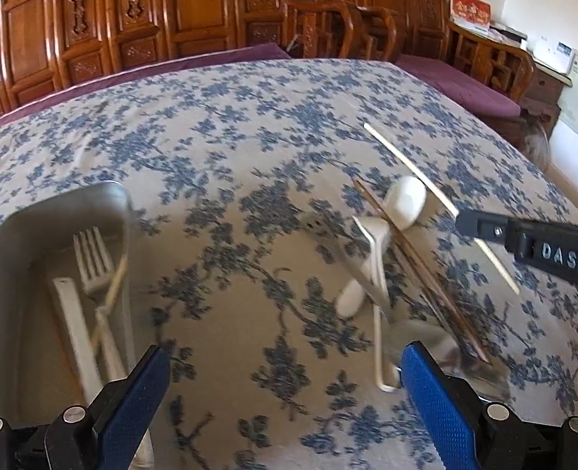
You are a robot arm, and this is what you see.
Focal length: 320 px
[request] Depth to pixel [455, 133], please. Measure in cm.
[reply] About 41.5 centimetres.
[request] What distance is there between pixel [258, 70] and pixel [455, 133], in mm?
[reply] About 368 millimetres.
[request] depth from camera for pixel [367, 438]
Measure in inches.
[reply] About 5.7 inches.
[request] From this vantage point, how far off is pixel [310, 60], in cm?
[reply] About 61.6 centimetres.
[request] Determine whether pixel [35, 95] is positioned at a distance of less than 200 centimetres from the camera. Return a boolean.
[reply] True
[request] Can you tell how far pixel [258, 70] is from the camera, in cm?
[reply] About 55.0 centimetres.
